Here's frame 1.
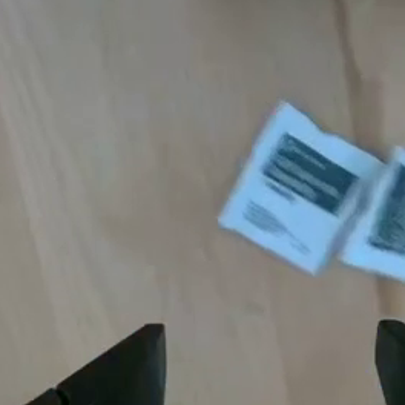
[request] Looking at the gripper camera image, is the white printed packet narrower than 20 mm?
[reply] No
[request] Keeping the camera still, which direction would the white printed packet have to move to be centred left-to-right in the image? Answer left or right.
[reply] left
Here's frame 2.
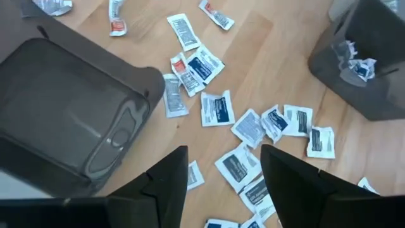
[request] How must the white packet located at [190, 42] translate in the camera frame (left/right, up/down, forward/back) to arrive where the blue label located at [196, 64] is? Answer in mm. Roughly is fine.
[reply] right: 9; down: 36; back: 7
